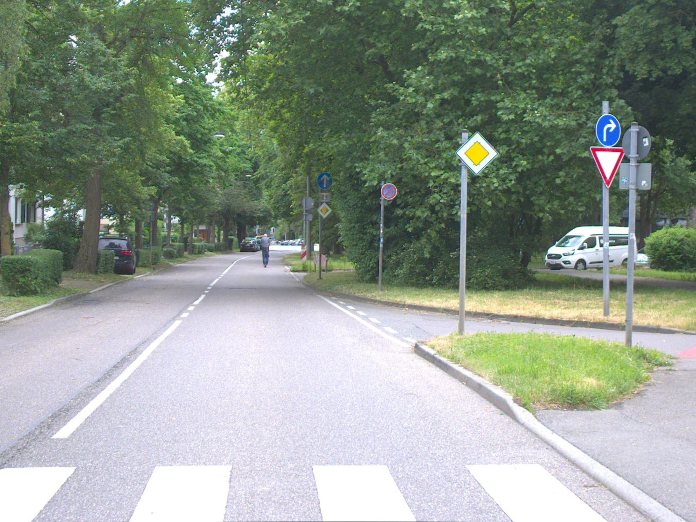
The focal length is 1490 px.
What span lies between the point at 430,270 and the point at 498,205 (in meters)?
3.81

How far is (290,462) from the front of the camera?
33.2 ft

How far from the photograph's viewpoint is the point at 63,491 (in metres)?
8.92

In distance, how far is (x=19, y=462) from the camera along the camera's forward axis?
33.0 feet

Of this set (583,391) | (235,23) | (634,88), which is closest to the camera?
(583,391)

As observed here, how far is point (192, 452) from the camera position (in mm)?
10533

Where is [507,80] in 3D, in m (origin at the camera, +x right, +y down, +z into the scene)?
(4.27, -4.80, 39.83)

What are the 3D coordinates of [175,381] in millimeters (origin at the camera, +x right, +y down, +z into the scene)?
(-1839, 1274, 15861)

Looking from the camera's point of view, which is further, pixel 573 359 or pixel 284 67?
pixel 284 67

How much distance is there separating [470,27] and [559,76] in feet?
30.0

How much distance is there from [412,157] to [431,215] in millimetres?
1686

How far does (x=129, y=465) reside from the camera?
9934mm

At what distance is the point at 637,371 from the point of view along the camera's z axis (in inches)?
589

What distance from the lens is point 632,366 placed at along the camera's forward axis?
1534 cm

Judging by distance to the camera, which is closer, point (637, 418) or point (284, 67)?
point (637, 418)

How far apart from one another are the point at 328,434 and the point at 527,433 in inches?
61.9

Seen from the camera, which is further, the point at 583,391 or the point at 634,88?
the point at 634,88

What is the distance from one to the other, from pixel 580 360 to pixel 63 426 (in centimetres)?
599

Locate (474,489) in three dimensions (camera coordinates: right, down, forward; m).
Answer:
(0.77, 1.39, 9.14)

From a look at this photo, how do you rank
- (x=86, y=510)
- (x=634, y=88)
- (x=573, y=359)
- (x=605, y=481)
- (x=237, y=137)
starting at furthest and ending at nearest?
(x=237, y=137), (x=634, y=88), (x=573, y=359), (x=605, y=481), (x=86, y=510)

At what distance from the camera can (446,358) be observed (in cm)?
1814

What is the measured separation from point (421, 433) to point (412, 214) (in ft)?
105

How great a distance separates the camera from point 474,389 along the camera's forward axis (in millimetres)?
14875
